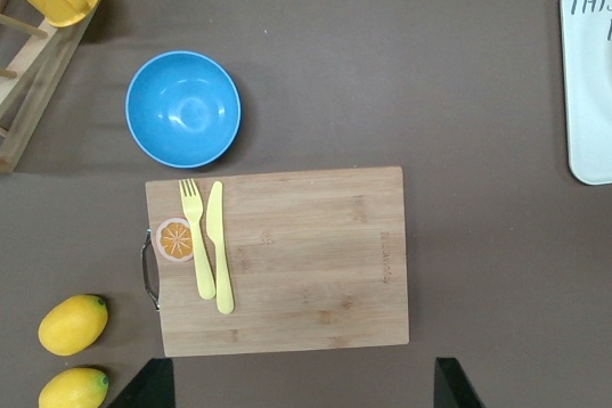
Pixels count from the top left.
Input: Estimate how much forward motion is left before the fingertips draw level with the orange at (173, 238). Give it in centimetres. No need to be exact.
Output: 40 centimetres.
Input: What is the separation between the fingertips and the cutting board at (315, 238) in centimetres? No need to be exact.
Output: 41 centimetres.
Input: How far left or right should I steer the arm to line up with the orange at (173, 238) in centimetres? No need to be exact.
Output: Left by 20 centimetres.
